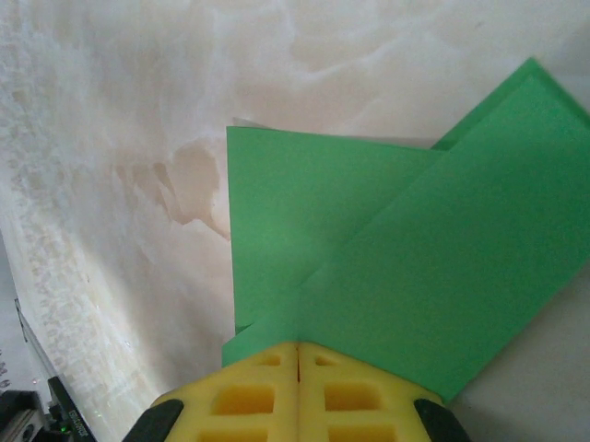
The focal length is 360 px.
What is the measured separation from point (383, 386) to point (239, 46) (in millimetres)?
80

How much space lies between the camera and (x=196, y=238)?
0.12 metres

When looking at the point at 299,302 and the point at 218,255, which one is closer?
the point at 299,302

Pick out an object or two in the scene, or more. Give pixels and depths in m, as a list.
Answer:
- paper (369, 267): 0.071 m

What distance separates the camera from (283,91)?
0.08 m

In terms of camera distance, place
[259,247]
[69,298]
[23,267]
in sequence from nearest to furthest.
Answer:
[259,247] → [69,298] → [23,267]

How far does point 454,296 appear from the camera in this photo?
0.06 meters

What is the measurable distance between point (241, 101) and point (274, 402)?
0.07 metres

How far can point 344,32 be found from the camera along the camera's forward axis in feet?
0.21

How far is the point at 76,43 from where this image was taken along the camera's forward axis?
155 millimetres

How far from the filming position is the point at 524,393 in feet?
0.19

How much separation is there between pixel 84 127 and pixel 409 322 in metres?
0.17

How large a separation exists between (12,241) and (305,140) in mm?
503

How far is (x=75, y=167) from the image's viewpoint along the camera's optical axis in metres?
0.20

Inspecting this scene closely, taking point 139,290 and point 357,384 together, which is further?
point 139,290

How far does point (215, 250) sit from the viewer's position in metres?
0.11

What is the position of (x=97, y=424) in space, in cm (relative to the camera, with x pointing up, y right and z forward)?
(-17.9, -17.8, 32.3)

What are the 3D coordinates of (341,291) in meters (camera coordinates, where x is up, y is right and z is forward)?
(-0.014, 0.010, 0.077)
